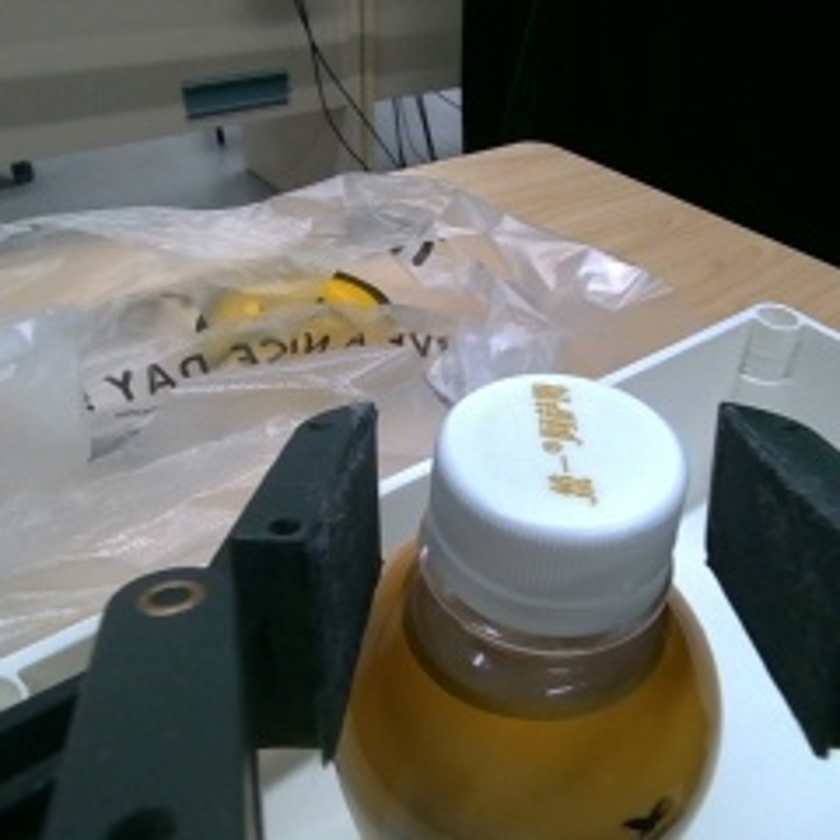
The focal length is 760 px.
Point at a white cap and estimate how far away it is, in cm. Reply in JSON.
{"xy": [561, 463], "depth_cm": 8.6}
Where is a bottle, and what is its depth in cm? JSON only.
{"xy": [530, 729], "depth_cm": 8.8}
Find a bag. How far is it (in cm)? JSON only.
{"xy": [36, 386], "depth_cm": 25.6}
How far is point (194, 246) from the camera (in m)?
0.328
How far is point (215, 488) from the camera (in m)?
0.187
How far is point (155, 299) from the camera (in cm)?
33.1
